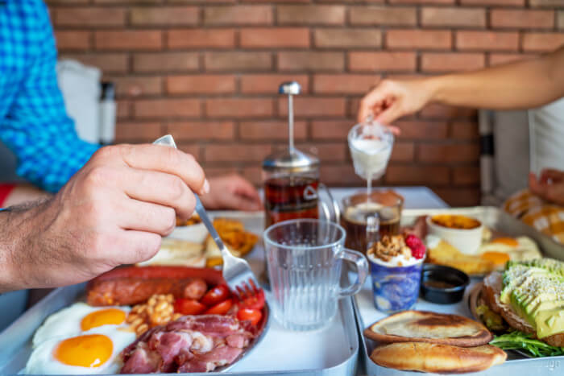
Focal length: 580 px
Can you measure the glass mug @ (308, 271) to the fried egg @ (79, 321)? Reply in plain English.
The distance from the glass mug @ (308, 271) to the fried egg @ (79, 321) is 26.3cm.
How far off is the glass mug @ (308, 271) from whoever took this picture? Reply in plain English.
The depth of the glass mug @ (308, 271) is 63.4cm.
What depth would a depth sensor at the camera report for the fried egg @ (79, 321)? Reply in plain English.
Seen from the camera, the fried egg @ (79, 321) lies at a depth of 65.0cm.
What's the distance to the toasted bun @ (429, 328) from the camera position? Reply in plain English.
Along the camera's viewing axis, the toasted bun @ (429, 328) is 58.4cm out.
